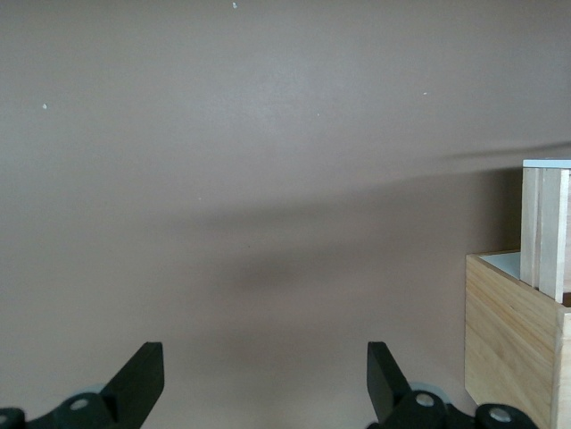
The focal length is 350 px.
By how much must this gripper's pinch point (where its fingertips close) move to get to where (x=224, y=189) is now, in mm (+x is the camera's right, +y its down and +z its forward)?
(-89, -108, 375)

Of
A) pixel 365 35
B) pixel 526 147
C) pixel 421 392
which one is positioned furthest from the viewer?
pixel 526 147

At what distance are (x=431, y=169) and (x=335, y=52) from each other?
0.753 ft

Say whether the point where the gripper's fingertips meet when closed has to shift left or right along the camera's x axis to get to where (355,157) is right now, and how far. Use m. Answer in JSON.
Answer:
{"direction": "right", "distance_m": 0.114}

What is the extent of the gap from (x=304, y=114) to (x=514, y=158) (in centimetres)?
33.5

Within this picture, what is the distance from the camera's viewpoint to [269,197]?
0.544 metres

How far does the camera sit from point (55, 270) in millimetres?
563

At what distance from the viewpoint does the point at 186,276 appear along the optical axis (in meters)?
0.569

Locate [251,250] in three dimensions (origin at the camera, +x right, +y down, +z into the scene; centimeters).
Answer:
(-6.0, 5.2, 56.1)

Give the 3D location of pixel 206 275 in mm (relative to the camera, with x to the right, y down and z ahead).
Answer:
(-134, 94, 569)

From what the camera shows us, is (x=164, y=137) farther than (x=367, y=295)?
No

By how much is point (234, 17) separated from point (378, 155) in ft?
0.950

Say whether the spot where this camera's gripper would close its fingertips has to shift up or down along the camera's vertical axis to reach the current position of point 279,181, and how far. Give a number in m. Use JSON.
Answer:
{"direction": "up", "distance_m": 0.119}

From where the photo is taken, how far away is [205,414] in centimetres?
62.5

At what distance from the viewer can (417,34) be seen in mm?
496

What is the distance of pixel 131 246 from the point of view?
556 mm

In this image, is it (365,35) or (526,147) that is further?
(526,147)

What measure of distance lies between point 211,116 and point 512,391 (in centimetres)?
58.4

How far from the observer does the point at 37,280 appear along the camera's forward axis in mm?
566

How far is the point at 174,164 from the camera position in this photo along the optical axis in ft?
1.739

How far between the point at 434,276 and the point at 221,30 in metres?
0.506

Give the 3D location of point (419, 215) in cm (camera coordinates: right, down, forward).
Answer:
(21.1, -0.4, 55.3)

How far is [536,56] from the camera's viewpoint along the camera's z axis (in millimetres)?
505

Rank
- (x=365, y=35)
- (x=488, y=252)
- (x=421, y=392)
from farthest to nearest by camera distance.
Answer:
(x=488, y=252) > (x=365, y=35) > (x=421, y=392)

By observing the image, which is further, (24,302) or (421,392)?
(24,302)

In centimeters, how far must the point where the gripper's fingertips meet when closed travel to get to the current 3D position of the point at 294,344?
46.1

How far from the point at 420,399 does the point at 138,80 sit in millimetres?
541
